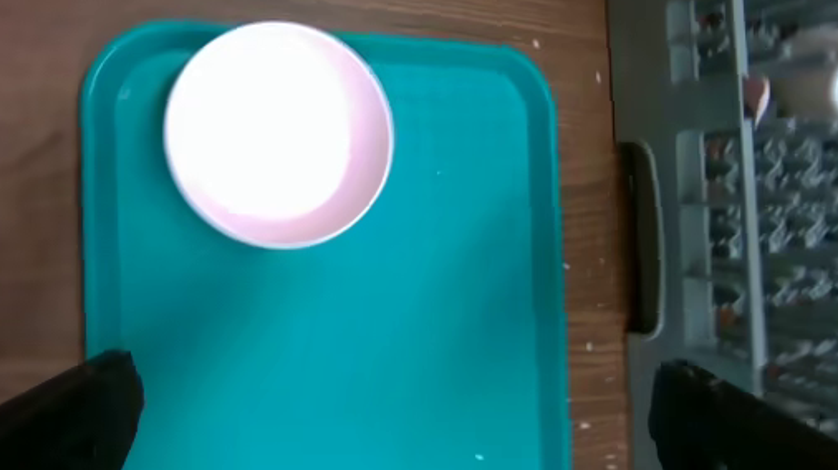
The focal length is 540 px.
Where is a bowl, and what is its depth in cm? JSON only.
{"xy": [280, 139], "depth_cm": 31.4}
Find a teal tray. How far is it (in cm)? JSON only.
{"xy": [350, 359], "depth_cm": 34.1}
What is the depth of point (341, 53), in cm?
29.6
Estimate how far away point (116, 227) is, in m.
0.293
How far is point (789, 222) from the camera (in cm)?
48.6
